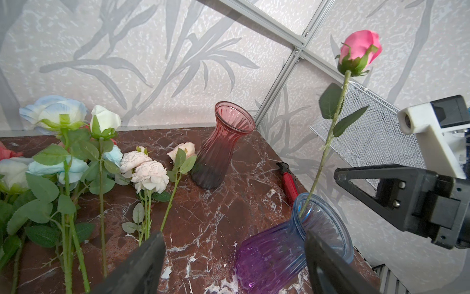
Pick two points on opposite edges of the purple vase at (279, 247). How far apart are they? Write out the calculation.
True span ≈ 22.8 cm
Edge pixels: (235, 266), (341, 221)
Span in the image = √((341 - 235)² + (266 - 221)²) = 115 px
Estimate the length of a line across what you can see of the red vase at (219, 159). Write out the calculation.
True span ≈ 22.2 cm
Edge pixels: (208, 189), (239, 106)
Span in the image = √((239 - 208)² + (189 - 106)²) = 89 px
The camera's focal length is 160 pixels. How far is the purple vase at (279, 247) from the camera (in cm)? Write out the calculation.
Depth = focal length × true span / span in the image = 160 × 22.8 / 115 = 31.7 cm
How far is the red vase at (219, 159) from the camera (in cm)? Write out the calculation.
Depth = focal length × true span / span in the image = 160 × 22.2 / 89 = 39.9 cm
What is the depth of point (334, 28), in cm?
60.7
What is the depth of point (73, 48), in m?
0.340
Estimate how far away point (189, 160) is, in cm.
41.9
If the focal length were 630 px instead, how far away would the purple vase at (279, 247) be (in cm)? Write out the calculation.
Depth = focal length × true span / span in the image = 630 × 22.8 / 115 = 124.9 cm
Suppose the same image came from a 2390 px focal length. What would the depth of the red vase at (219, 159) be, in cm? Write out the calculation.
Depth = focal length × true span / span in the image = 2390 × 22.2 / 89 = 596.2 cm
